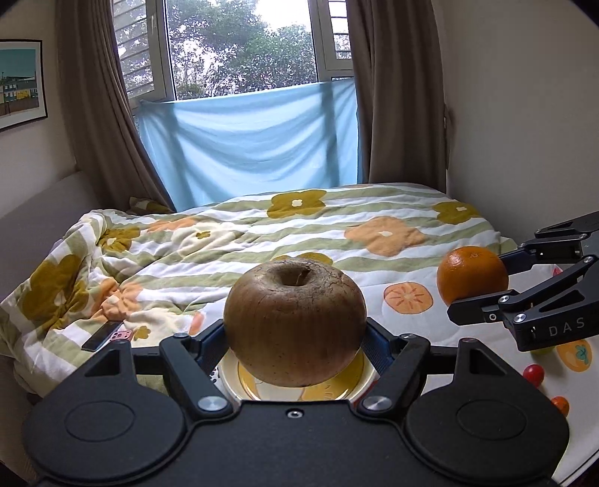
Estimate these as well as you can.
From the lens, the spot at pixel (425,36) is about 1.04m away.
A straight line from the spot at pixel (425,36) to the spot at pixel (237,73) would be 1.10m long.
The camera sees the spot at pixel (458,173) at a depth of 1.31m.
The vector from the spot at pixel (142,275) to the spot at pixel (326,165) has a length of 1.21m.
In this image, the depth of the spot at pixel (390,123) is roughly 1.33m.
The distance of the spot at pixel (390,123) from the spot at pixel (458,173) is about 0.47m.
